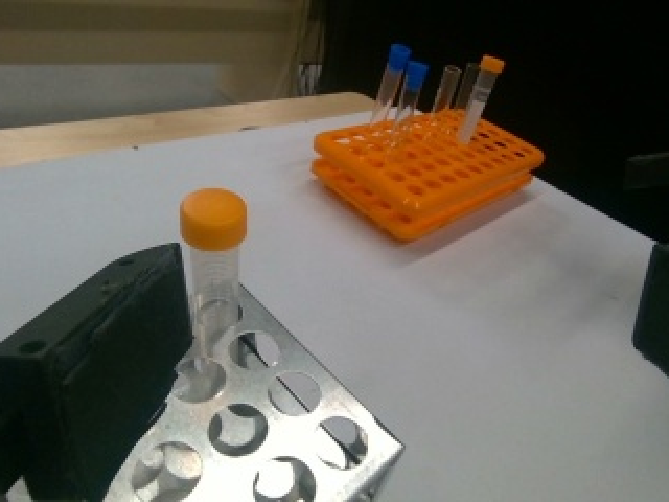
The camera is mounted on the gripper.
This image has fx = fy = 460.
**From the camera's point of view, is the orange cap near (214, 220) more than 0.1 m away?
[A] Yes [B] No**
[A]

**Looking at this photo, would you say the surface at (486, 149) is nearer to the camera than the metal rack near (266, 440)?
[A] Yes [B] No**
[B]

**Is the surface at (76, 78) farther from the camera than the surface at (180, 101), or is it the other way around?
[A] the surface at (76, 78) [B] the surface at (180, 101)**
[B]

**Checking: how far is the surface at (383, 329) from the metal rack near (266, 440)?
[A] 0.109 m [B] 0.162 m**
[B]

**Please compare the surface at (611, 199) and the surface at (139, 88) and say which is nearer to the camera.
[A] the surface at (611, 199) [B] the surface at (139, 88)**
[A]

**Depth reading at the surface at (513, 245)?
[A] 0.650 m [B] 0.412 m**
[B]

**So how far away from us is the surface at (383, 329) in this picture?
[A] 0.150 m [B] 0.298 m**
[B]

